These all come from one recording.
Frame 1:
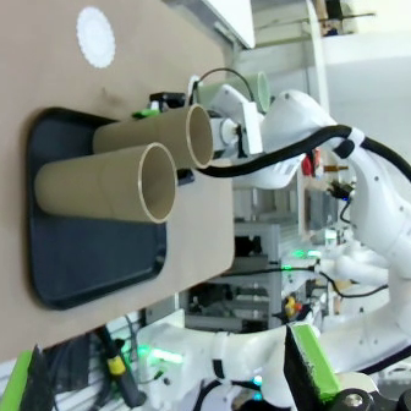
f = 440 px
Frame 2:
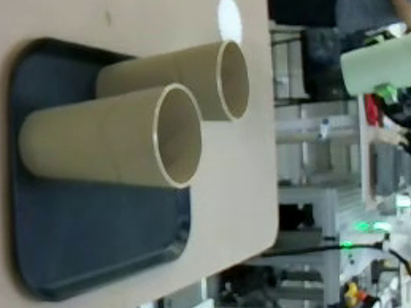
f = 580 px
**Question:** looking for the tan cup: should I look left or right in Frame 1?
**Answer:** left

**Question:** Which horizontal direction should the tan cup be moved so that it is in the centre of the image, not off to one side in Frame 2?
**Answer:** right

